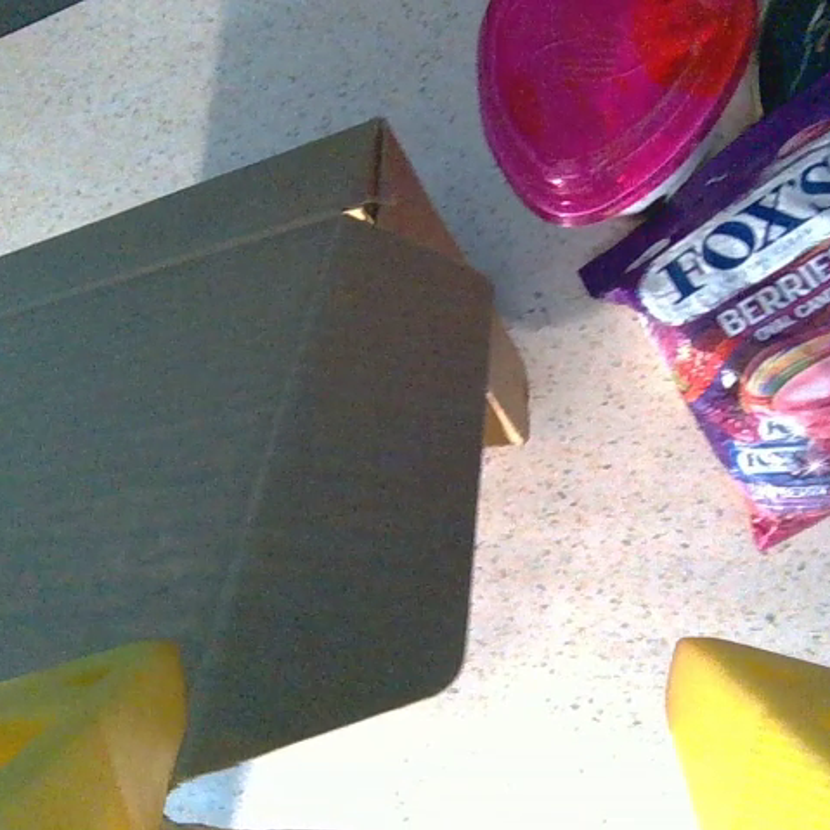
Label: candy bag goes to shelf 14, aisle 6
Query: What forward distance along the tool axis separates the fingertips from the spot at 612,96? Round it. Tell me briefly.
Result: 19cm more.
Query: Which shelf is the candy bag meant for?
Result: The candy bag is meant for shelf 14.
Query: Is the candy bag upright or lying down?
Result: Lying down
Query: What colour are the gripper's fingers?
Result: The gripper's fingers are yellow.
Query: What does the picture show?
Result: A gripper's two fingers are over a speckled surface with a cardboard box, a bag of Fox's candy and a shiny rounded object.
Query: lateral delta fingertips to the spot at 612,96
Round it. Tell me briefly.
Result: 7cm right, roughly.
